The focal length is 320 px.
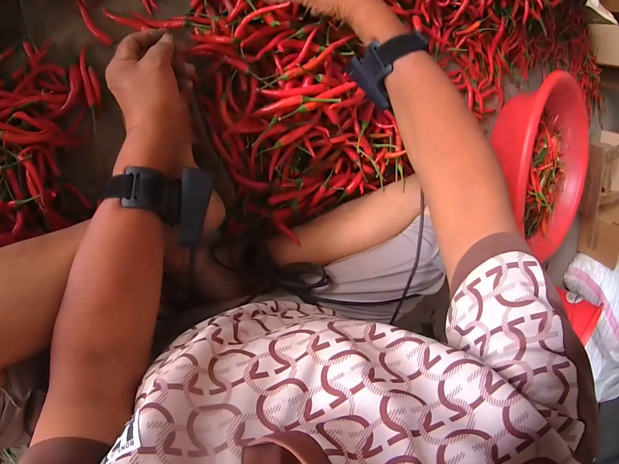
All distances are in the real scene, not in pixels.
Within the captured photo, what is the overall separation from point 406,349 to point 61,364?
0.831 feet

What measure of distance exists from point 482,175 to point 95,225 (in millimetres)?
323

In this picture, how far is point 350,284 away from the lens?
0.42 m

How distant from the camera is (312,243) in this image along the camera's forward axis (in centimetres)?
44.6

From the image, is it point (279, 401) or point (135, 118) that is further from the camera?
point (135, 118)

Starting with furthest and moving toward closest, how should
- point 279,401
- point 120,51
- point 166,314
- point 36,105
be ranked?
point 166,314, point 36,105, point 120,51, point 279,401

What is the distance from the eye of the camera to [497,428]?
139mm

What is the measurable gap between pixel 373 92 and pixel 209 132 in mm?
202

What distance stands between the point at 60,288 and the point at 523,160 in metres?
0.71

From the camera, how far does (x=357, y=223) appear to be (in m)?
0.43

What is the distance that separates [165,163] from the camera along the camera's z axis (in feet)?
0.88

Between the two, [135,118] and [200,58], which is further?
[200,58]

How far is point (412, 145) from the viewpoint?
0.29 m

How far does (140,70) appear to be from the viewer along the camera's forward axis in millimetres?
235

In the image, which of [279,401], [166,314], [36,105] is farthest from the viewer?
[166,314]

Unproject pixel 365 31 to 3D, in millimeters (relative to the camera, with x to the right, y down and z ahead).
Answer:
(62, -192, 268)

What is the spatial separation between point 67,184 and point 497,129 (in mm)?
804

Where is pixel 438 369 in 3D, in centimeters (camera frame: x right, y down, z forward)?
(8.9, 9.2, 19.1)

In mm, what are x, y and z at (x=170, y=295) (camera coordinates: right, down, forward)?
(-187, 90, 408)

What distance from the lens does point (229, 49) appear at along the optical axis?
323mm

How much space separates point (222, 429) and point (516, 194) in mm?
606

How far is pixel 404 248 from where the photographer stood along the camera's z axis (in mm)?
432

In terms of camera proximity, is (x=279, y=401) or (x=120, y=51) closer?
(x=279, y=401)
